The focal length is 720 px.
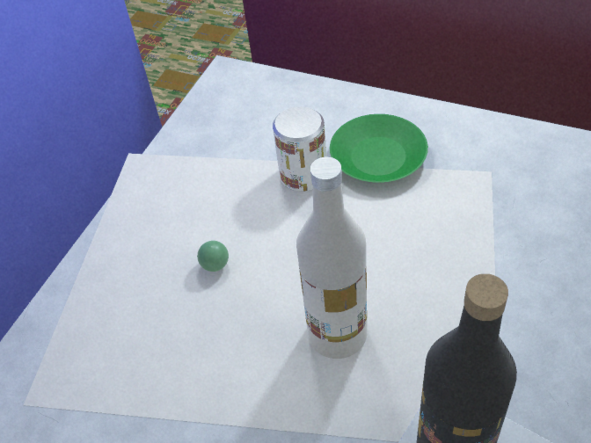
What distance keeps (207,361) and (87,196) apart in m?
0.586

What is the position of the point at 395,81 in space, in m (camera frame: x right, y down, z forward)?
(0.193, -0.271, 1.387)

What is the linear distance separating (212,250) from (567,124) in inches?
28.56

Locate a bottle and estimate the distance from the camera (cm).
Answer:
(470, 372), 56.1 cm

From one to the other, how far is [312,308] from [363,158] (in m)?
0.357

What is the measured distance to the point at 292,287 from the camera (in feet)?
3.193

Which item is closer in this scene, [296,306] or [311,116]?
[296,306]

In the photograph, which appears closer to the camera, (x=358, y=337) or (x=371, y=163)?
(x=358, y=337)

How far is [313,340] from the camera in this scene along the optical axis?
35.13 inches

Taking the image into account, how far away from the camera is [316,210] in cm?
72.7

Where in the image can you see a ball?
(213,256)

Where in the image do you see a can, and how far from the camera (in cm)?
[298,145], 100.7 cm

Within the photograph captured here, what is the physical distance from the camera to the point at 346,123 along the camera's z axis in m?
1.140

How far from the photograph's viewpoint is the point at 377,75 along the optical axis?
4.572 feet

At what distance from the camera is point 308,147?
3.323ft

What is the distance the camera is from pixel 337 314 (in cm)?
82.0

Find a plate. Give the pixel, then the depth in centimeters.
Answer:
(379, 148), 112.6 centimeters

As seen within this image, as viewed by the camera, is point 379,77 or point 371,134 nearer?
point 371,134

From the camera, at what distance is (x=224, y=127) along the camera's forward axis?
3.917 ft

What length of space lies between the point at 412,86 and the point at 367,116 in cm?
27.3

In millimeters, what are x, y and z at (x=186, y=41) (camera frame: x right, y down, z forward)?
(-401, -659, 2656)
